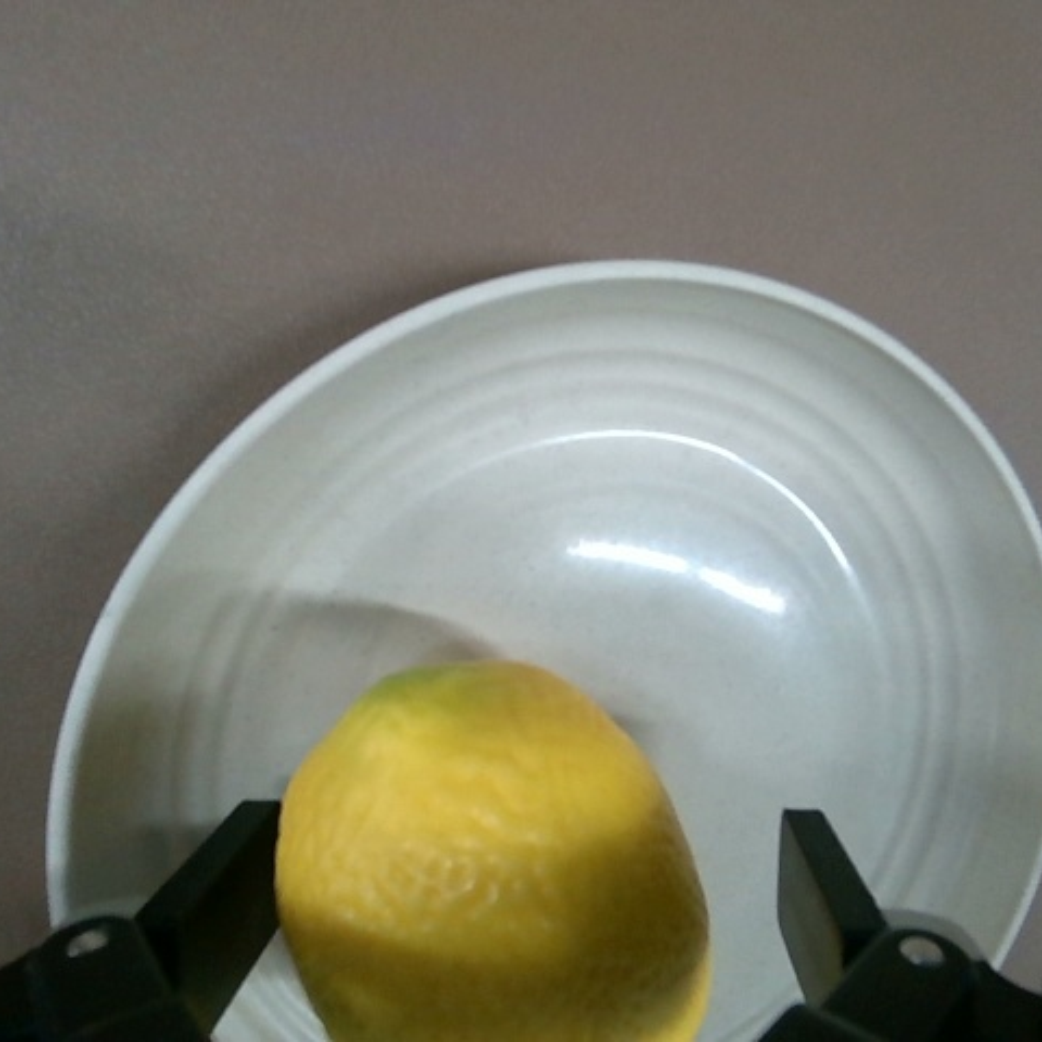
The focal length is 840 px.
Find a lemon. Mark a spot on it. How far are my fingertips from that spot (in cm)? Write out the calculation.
Where the fingertips would meet: pixel (533, 848), depth ~ 16.4 cm
Lemon: pixel (485, 867), depth ~ 11.1 cm
Ahead = object depth - fingertip depth = 11.1 - 16.4 = -5.3 cm
Right of the fingertips ~ -0.3 cm
Down from the fingertips ~ -1.8 cm
Total distance = sqrt(ahead**2 + right**2 + down**2) = sqrt((-5.3)**2 + (-0.3)**2 + (-1.8)**2) = 5.6 cm
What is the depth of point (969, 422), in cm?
16.0
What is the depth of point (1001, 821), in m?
0.188
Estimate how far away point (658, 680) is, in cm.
17.4
